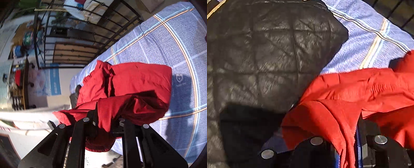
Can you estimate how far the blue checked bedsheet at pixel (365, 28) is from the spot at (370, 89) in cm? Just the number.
23.2
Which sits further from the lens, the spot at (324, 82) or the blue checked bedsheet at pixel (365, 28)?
blue checked bedsheet at pixel (365, 28)
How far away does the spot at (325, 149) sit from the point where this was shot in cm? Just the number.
7.8
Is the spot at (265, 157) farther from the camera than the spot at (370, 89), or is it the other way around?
spot at (370, 89)
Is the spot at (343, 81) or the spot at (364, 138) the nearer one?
spot at (364, 138)
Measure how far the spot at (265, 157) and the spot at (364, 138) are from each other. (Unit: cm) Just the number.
5.2
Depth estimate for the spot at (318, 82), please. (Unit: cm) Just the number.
29.1
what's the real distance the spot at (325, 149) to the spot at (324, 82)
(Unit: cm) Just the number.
22.0
